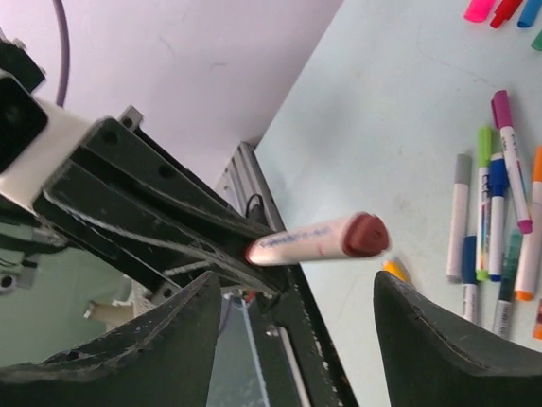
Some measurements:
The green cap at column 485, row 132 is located twenty-nine centimetres from the end effector's fingertips.
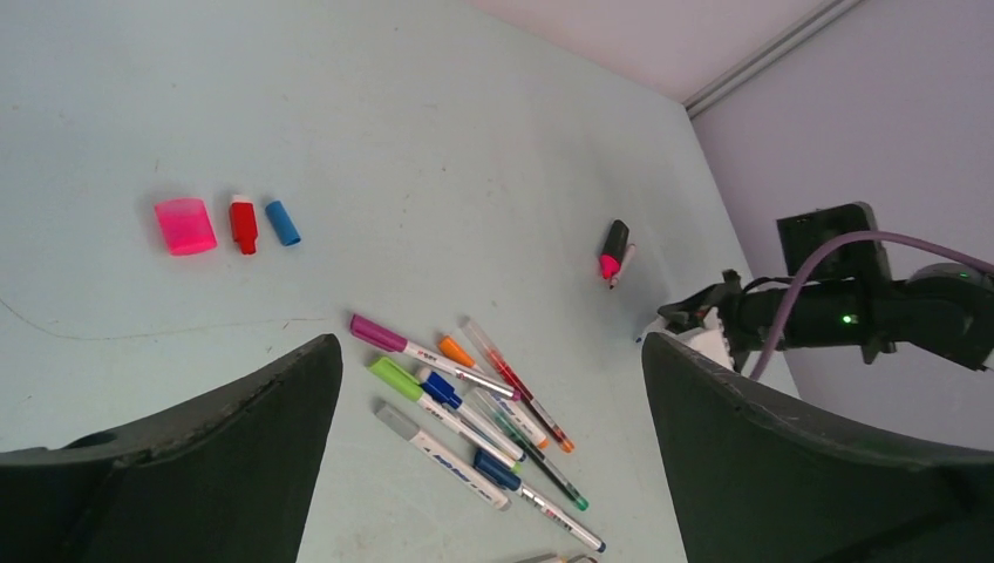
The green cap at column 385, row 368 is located twenty-two centimetres from the end effector's fingertips.
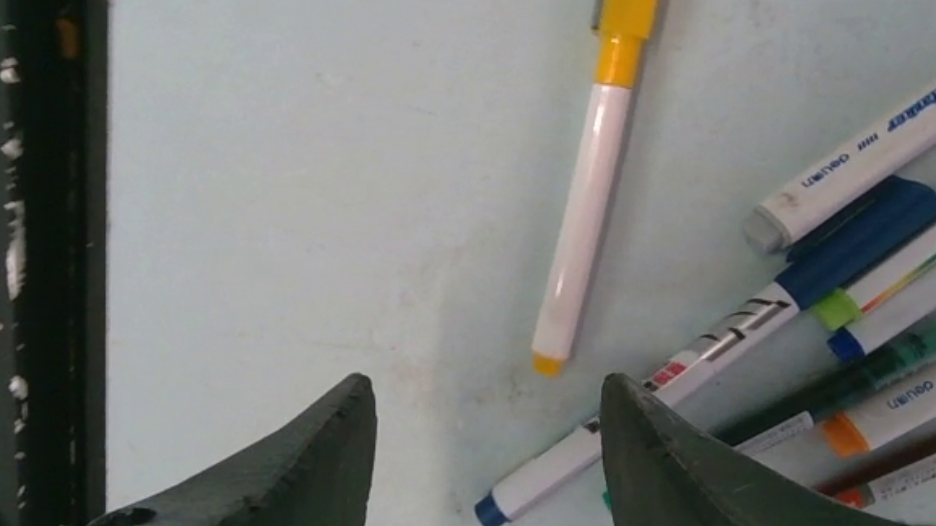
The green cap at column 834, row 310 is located nine centimetres from the end effector's fingertips.
